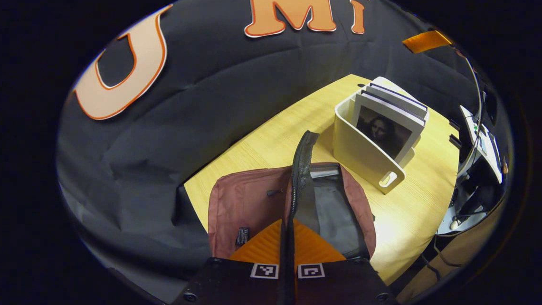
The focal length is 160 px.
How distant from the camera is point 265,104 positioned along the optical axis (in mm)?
516

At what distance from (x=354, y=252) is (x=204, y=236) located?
50.4 cm

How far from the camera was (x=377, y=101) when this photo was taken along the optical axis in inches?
9.43

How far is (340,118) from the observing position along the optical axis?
0.314m

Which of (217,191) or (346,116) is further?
(346,116)

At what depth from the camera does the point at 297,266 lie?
0.061 m

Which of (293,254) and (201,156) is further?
(201,156)

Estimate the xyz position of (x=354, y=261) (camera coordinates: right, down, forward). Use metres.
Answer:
(0.046, 0.070, 0.055)

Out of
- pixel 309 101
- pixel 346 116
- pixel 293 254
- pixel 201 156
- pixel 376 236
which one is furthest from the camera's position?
pixel 309 101

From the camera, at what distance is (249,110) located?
1.583 ft

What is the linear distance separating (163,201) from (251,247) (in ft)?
1.523

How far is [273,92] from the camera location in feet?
1.607

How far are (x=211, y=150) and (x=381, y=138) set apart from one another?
1.662 feet

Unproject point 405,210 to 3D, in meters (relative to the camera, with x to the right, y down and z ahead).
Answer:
(0.387, 0.185, 0.279)

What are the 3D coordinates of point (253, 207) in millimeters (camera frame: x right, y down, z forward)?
(-38, 129, 293)

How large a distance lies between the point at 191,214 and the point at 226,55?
0.574 m

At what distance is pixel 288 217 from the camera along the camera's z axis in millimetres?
132

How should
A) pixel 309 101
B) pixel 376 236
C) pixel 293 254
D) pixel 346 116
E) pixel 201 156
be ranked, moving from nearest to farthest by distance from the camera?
pixel 293 254, pixel 376 236, pixel 346 116, pixel 201 156, pixel 309 101

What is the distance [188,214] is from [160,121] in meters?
0.381

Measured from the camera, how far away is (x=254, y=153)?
0.538 metres

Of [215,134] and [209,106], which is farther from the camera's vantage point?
[215,134]

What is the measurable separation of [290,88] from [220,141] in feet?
1.131

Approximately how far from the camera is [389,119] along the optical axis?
238 millimetres
